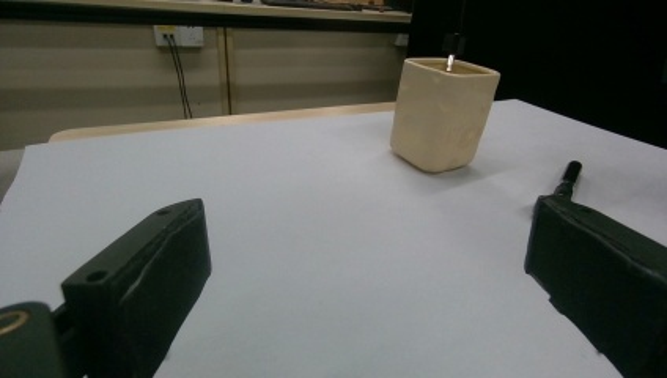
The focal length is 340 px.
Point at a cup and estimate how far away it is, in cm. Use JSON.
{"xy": [445, 98], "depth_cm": 32.7}
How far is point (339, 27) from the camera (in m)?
1.20
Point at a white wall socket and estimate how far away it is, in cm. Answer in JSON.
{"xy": [187, 35], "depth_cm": 127.9}
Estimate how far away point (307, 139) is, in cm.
42.1
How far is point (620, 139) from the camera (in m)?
0.55
